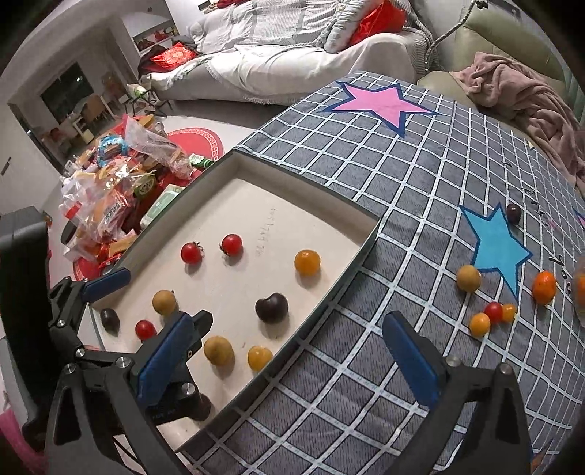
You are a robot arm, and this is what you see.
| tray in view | yes |
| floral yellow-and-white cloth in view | no |
